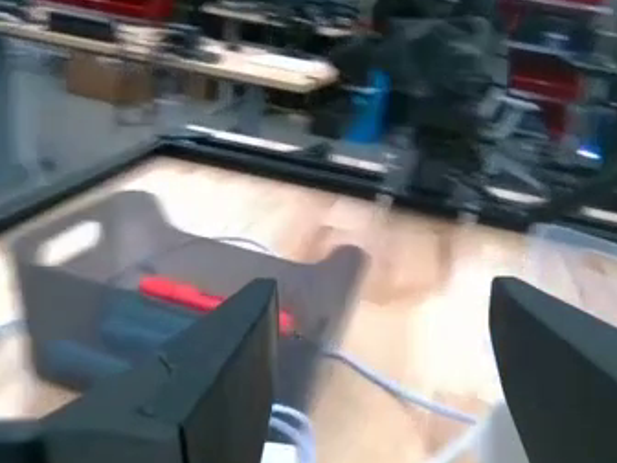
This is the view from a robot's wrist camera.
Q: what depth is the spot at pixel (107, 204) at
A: The camera is 1.4 feet from the spot at pixel (107, 204).
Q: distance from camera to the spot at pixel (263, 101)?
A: About 7.8 feet.
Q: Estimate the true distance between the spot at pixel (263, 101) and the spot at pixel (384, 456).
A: Straight line: 7.0 feet.
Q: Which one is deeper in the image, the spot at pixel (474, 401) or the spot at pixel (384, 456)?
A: I think the spot at pixel (474, 401).
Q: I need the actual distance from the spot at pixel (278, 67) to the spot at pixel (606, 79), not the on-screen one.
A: The distance is about 10.0 feet.
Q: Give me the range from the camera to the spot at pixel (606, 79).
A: That's 13.7 feet.
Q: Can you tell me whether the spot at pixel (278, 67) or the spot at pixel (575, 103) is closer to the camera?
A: The spot at pixel (278, 67) is closest.
